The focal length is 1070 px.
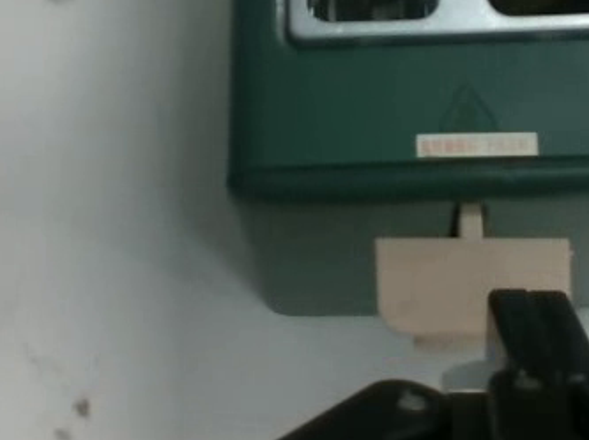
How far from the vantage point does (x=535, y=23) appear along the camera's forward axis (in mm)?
272

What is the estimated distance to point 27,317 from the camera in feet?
1.448

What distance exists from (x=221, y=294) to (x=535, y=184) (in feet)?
0.642

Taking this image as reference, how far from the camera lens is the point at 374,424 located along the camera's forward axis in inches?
5.27

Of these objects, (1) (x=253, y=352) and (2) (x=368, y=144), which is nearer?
(2) (x=368, y=144)

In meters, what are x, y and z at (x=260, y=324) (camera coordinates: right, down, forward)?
(-0.013, 0.042, 0.431)

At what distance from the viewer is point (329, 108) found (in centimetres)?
27.3

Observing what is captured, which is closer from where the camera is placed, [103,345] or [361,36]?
[361,36]

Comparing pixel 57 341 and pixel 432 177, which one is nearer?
pixel 432 177

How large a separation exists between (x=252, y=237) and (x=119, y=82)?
0.608 feet

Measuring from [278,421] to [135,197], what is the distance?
11.2cm

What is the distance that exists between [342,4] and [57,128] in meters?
0.161

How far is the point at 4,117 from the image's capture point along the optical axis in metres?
0.469

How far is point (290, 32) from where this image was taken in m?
0.279

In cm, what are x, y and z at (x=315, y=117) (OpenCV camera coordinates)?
(0.5, -2.6, 27.3)

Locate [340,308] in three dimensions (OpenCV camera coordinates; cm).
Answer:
(1.7, 3.3, 39.7)

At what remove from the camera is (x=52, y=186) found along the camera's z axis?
0.458 meters

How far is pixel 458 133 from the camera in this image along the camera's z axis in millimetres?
268

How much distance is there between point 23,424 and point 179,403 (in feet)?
0.197

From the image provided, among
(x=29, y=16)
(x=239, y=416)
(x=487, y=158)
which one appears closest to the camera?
(x=487, y=158)

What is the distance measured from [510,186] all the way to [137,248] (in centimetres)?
21.5

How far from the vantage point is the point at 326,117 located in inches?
10.74

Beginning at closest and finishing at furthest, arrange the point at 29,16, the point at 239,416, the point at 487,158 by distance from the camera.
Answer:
the point at 487,158 < the point at 239,416 < the point at 29,16
